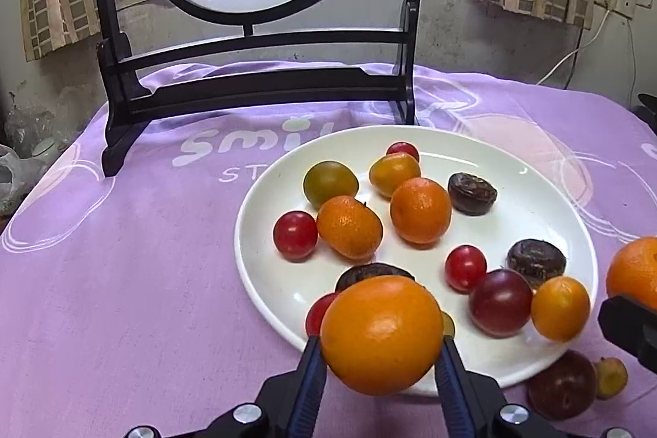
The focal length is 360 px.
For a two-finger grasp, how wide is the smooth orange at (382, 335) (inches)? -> 1.5 inches
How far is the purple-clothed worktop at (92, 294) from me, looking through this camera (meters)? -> 0.209 meters
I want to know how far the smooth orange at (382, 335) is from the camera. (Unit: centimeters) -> 9.9 centimeters
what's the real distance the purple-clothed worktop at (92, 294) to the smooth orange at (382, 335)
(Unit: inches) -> 9.7 inches
